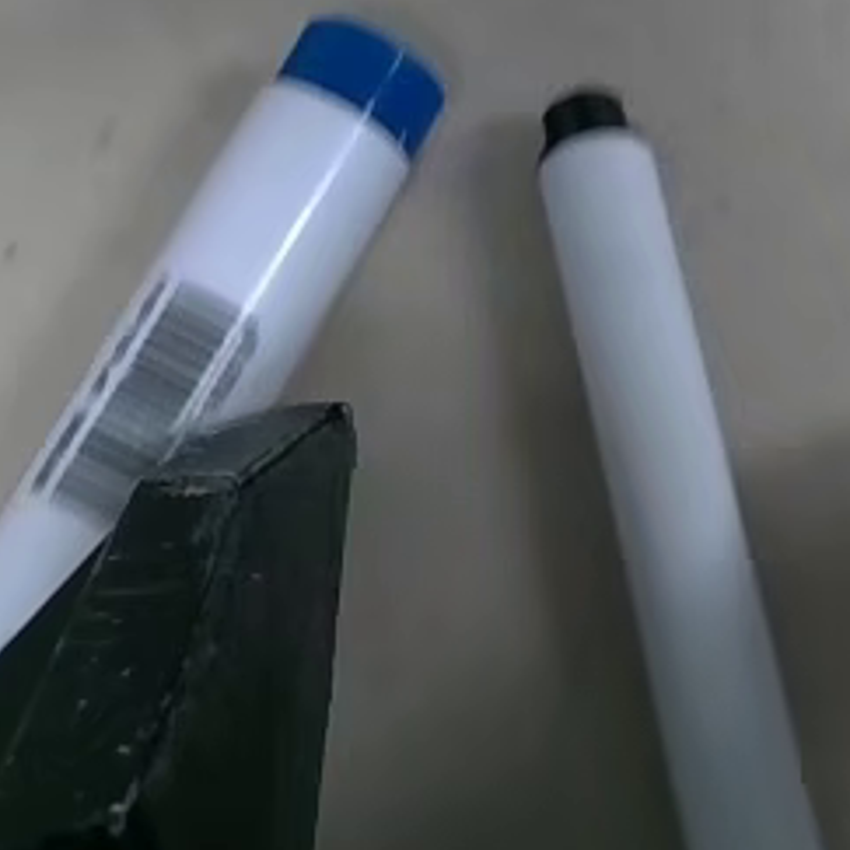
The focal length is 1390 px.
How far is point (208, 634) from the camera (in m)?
0.07
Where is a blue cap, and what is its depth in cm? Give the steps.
Position in the image: (341, 54)
Edge pixels: (303, 37), (434, 117)
Span in pixels = √((434 − 303)² + (117 − 37)²) = 153 px
Actual span ≈ 1.2 cm
Distance from the camera = focal length × actual span / span in pixels = 1390 × 1.2 / 153 = 10.9 cm
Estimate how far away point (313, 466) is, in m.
0.09
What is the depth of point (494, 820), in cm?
9.8
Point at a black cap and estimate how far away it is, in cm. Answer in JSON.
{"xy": [589, 106], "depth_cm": 11.0}
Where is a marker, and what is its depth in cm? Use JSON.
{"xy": [704, 638], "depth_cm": 9.3}
